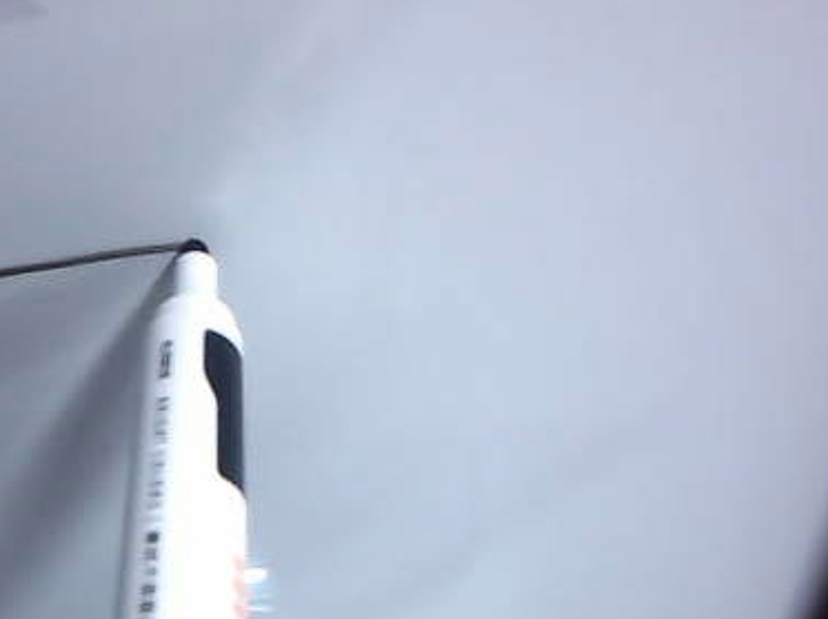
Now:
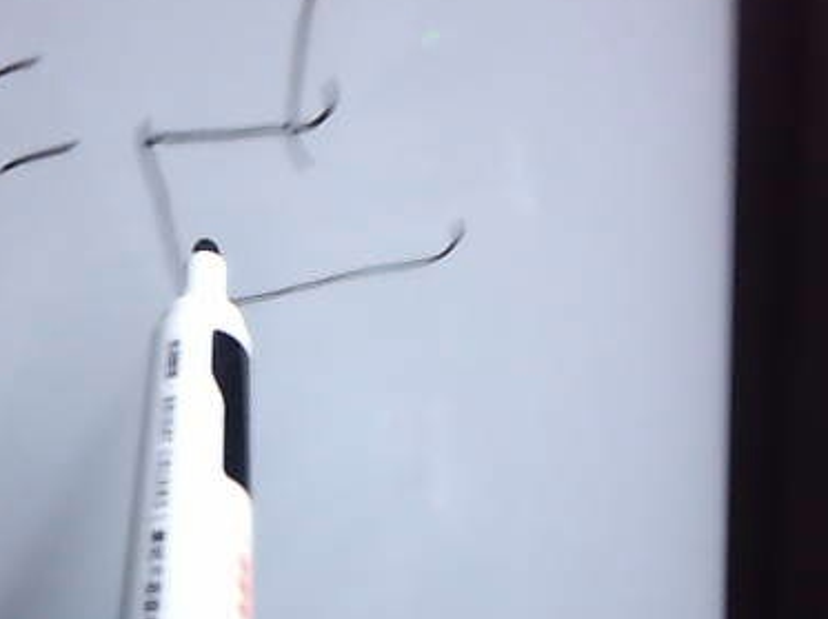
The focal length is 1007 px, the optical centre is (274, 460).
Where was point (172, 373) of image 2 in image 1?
moved
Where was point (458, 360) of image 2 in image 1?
[345, 418]
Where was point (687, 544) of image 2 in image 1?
out of view
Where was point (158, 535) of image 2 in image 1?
moved
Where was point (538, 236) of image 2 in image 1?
[511, 216]
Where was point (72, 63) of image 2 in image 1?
out of view
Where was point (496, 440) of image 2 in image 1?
[415, 532]
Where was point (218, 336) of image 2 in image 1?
moved
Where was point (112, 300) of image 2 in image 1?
out of view
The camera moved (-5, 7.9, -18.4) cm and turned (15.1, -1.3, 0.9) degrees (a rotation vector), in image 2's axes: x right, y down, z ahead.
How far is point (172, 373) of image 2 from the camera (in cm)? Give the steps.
Match in image 1: it moved, so can't triangulate
Depth ≈ 13.7 cm
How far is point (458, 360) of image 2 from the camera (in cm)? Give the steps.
Match in image 1: (345, 418)
Lens distortion: small
With the camera's turn undone = (345, 418) rotated by (-15.1, 1.3, -0.9) degrees = (372, 686)
Shift in y = 686 - 360 = 326 px
Pixels from centre = 686 - 460 = 226 px
Depth = (focal length × move down - pixels from centre × move ahead) / shift = (1007 × 7.9 - 226 × (-18.4)) / 326 = (7955.3 - (-4158.4)) / 326 = 12113.7 / 326 = 37.2 cm
